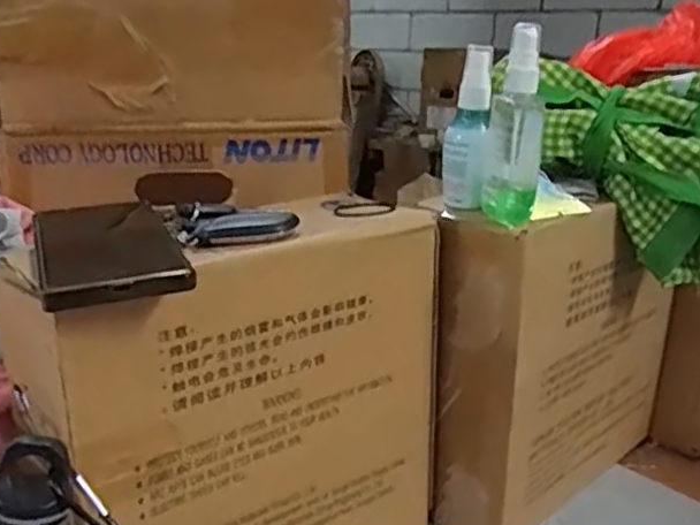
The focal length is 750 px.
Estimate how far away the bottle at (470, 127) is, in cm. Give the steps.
Opposite edges: (474, 45), (457, 209)
Real span ≈ 12.3 cm
Apparent span = √((474 - 457)² + (209 - 45)²) = 165 px
Distance from the camera = focal length × real span / apparent span = 750 × 12.3 / 165 = 55.9 cm
